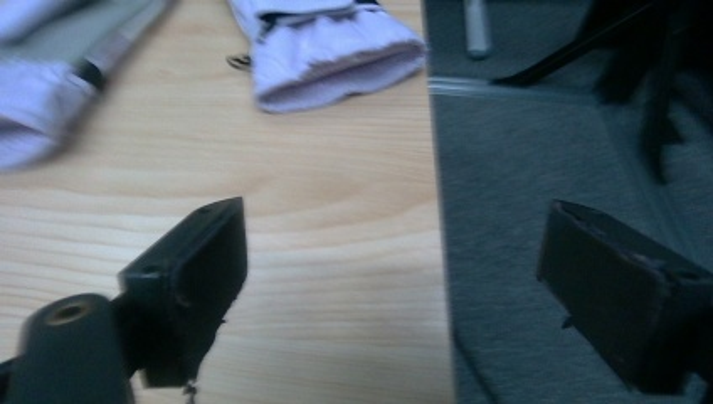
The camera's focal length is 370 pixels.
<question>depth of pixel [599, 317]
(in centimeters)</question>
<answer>7.3</answer>
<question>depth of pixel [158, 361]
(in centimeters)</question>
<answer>6.7</answer>
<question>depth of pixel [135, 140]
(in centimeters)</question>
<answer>21.9</answer>
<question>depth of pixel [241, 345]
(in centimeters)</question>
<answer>14.5</answer>
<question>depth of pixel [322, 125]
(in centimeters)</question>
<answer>22.6</answer>
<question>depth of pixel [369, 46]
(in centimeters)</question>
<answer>22.2</answer>
